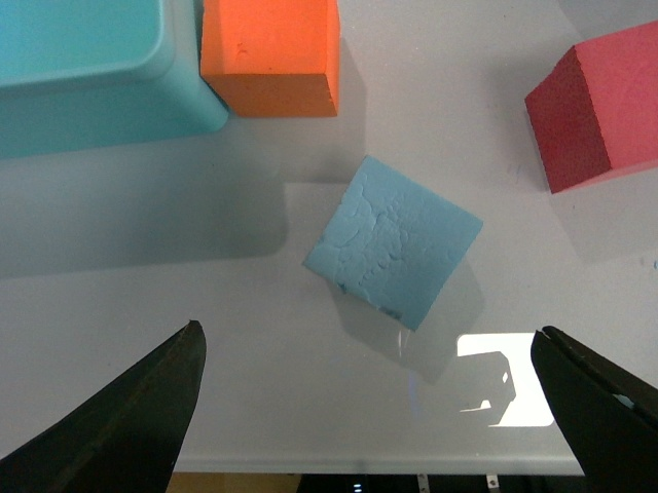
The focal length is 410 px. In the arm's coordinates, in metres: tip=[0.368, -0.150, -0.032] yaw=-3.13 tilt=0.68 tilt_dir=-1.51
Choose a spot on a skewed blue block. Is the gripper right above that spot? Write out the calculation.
Skewed blue block: at (394, 247)
Spot straight below the gripper: (349, 326)
Error right in the picture ~ 0.018 m
Error up in the picture ~ 0.036 m
Picture right, in the arm's axes = (cos(yaw), sin(yaw)) = (cos(-3.13), sin(-3.13)) = (-1.000, -0.012)
Picture up, in the arm's axes = (-sin(yaw), cos(yaw)) = (0.012, -1.000)
Move = error right * picture right + error up * picture up = 0.018 * (-1.000, -0.012) + 0.036 * (0.012, -1.000) = (-0.018, -0.036) m
New position = tip + move = (0.368, -0.150) + (-0.018, -0.036) = (0.350, -0.186) m
Length of the move = sqrt((-0.018)**2 + (-0.036)**2) = 0.040 m
Lined up (within 0.02 m)? 0.040 >= 0.02, so no
